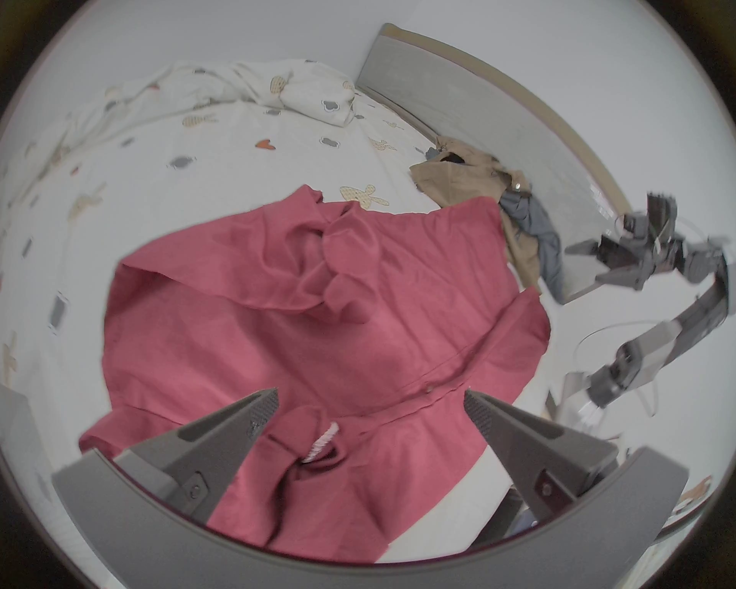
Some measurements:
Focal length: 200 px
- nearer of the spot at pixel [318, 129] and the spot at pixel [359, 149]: the spot at pixel [359, 149]
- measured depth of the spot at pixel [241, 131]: 0.39 m
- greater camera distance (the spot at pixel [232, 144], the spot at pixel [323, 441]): the spot at pixel [232, 144]
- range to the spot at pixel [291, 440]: 0.14 m
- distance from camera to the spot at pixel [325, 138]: 0.39 m
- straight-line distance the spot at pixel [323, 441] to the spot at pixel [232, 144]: 0.71 m
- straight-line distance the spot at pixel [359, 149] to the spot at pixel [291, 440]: 0.48 m
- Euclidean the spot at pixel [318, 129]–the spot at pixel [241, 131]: 0.22 m
